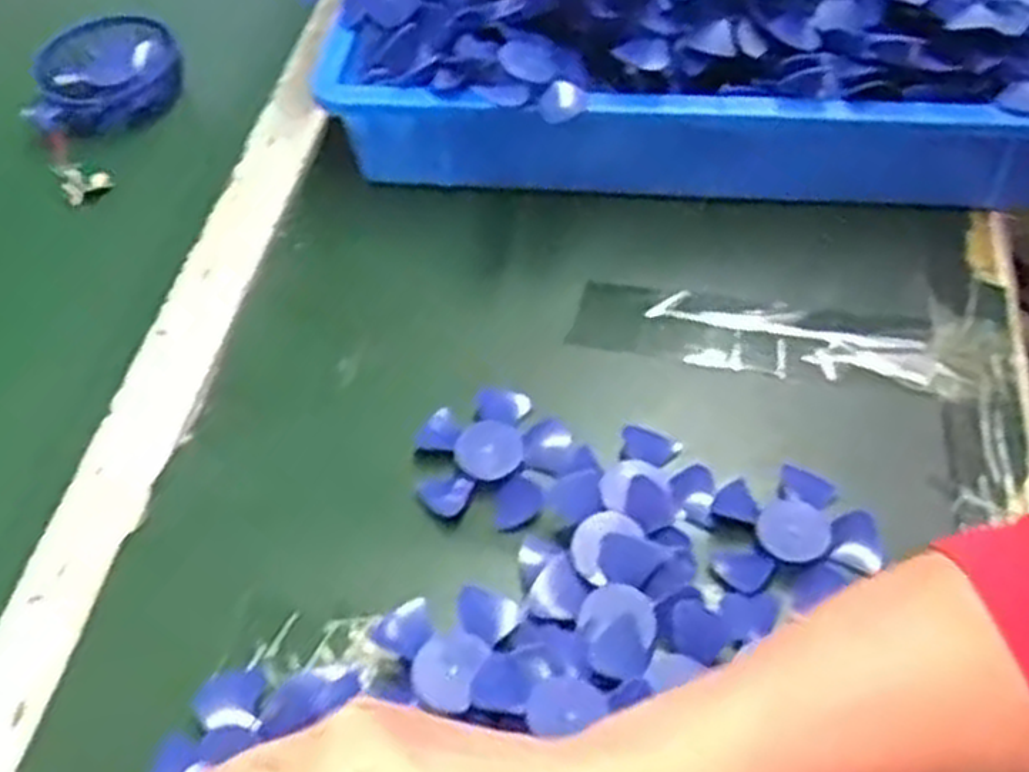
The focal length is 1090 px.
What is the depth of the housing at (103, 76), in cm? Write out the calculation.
Edge pixels: (32, 76), (183, 76)
Real span ≈ 9.8 cm
Span in pixels = 183 − 32 = 151 px
Distance = focal length × real span ÷ span in pixels = 1090 × 9.8 ÷ 151 = 70.7 cm
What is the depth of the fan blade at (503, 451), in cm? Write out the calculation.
Edge pixels: (421, 505), (531, 402)
Real span ≈ 7.2 cm
Span in pixels = √((531 − 421)² + (505 − 402)²) = 151 px
Distance = focal length × real span ÷ span in pixels = 1090 × 7.2 ÷ 151 = 52.0 cm
